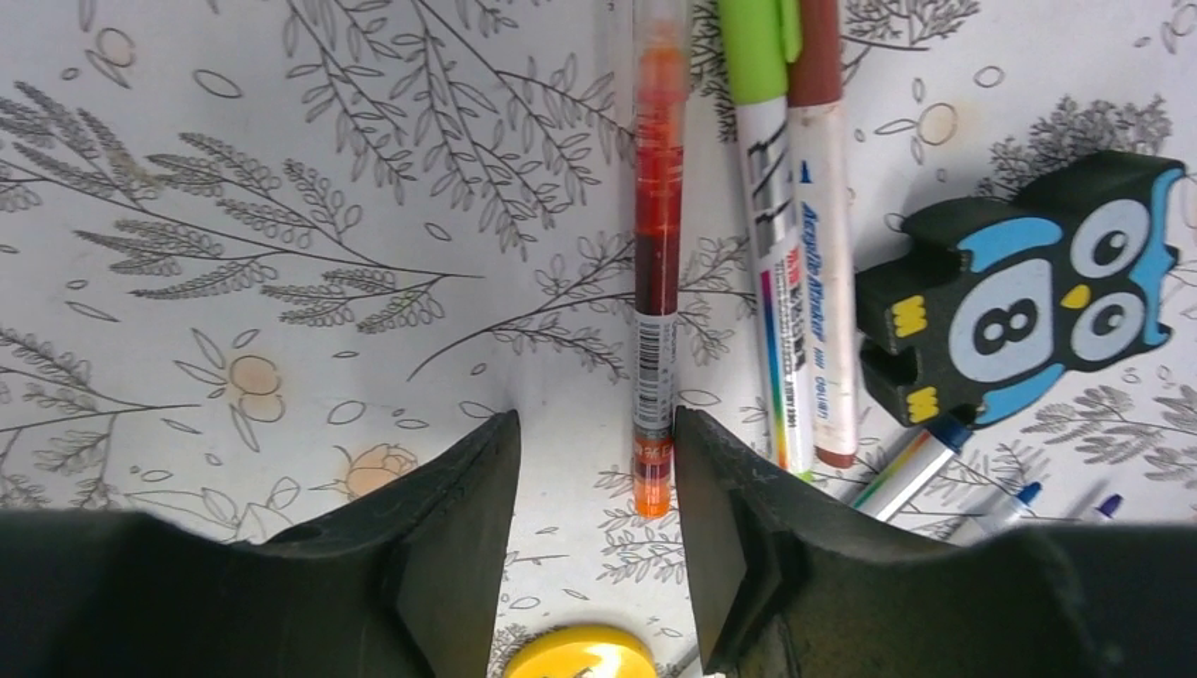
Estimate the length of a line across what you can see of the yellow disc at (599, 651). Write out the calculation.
True size ≈ 4.0 cm
Edges: (518, 651), (648, 651)
Size in pixels = 648 - 518 = 130 px
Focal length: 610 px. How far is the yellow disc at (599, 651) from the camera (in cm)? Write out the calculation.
Depth = focal length · true size / size in pixels = 610 · 4.0 / 130 = 18.8 cm
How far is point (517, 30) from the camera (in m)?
0.115
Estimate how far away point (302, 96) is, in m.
0.114
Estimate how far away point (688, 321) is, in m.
0.146
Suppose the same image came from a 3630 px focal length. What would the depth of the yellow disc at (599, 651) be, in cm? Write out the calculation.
Depth = focal length · true size / size in pixels = 3630 · 4.0 / 130 = 111.7 cm
